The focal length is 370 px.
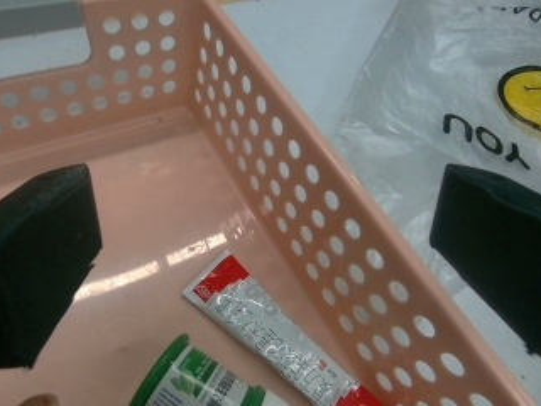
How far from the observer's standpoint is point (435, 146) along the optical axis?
293 millimetres

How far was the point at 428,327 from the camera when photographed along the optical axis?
0.454 feet

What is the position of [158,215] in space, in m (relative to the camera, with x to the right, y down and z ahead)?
(-0.066, 0.007, 0.210)

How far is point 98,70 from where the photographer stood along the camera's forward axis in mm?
198

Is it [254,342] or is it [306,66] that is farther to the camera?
[306,66]

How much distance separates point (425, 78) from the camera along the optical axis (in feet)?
1.09

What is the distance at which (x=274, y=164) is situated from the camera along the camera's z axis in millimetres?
188

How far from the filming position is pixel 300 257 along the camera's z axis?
198mm

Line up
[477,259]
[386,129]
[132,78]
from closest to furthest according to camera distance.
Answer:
[477,259] < [132,78] < [386,129]

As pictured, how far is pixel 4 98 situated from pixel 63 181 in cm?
15.1

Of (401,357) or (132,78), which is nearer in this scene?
(401,357)

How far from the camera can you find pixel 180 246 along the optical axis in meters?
0.20

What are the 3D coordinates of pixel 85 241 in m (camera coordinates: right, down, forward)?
(-0.042, 0.009, 0.080)

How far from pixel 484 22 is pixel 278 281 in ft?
1.09

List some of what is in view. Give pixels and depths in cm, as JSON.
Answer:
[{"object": "green-capped bottle", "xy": [190, 376], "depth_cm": 14.0}, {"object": "red-and-white sachet", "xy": [273, 334], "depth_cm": 17.9}]

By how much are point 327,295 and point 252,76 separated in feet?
0.38

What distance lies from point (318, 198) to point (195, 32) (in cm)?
12.3

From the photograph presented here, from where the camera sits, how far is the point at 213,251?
207mm
